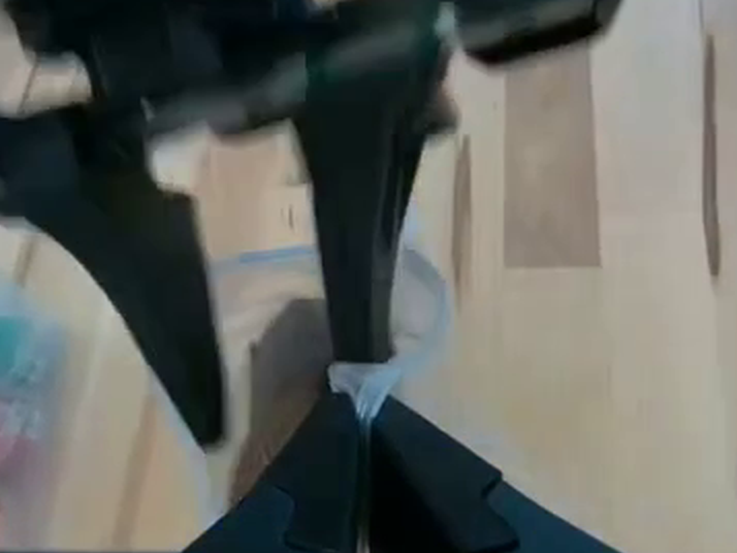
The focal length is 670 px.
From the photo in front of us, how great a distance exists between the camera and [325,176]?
5.83 inches

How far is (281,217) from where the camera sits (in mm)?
393

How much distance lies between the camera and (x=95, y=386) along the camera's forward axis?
365 mm

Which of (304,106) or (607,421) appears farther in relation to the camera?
(607,421)

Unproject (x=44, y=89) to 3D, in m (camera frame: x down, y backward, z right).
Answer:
(-0.146, -0.495, -0.252)

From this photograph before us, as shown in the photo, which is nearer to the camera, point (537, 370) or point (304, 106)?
point (304, 106)

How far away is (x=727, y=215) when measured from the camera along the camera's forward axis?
1.107 ft

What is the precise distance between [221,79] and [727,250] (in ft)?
0.875

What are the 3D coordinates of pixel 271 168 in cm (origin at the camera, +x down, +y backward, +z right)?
(-6.6, -41.2, -6.1)

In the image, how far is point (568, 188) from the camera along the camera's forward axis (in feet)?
1.186

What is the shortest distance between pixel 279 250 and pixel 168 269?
0.212 metres

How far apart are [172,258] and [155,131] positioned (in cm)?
3.4

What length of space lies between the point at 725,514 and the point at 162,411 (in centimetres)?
26.5

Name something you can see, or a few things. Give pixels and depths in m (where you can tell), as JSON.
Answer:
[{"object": "wooden counter", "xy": [645, 269], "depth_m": 0.334}, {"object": "bandage", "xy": [277, 382]}]

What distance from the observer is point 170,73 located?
152 mm

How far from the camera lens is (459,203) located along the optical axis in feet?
1.221

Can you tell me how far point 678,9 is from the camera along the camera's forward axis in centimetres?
39.6

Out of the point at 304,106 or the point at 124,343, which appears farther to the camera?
the point at 124,343
